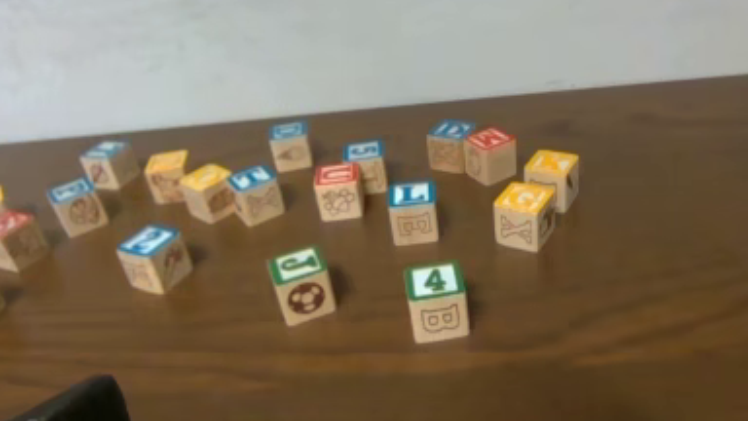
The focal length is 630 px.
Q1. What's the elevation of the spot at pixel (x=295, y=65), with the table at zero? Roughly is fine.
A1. 49 millimeters

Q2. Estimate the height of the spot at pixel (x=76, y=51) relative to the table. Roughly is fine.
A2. 85 millimeters

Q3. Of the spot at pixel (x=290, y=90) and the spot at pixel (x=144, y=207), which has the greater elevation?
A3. the spot at pixel (x=290, y=90)

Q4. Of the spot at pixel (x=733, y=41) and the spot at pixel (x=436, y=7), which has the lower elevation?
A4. the spot at pixel (x=733, y=41)

